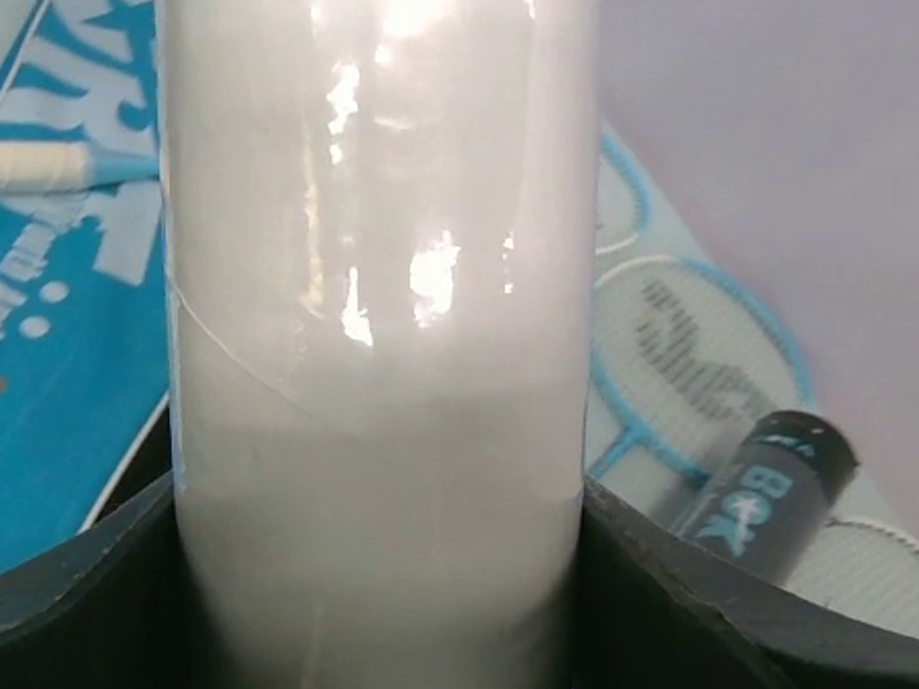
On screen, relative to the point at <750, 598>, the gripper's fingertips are higher.
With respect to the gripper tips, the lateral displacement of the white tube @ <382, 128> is 0.1 cm right.
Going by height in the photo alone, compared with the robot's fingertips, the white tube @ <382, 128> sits higher.
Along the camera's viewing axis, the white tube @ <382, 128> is 8.9 cm out.
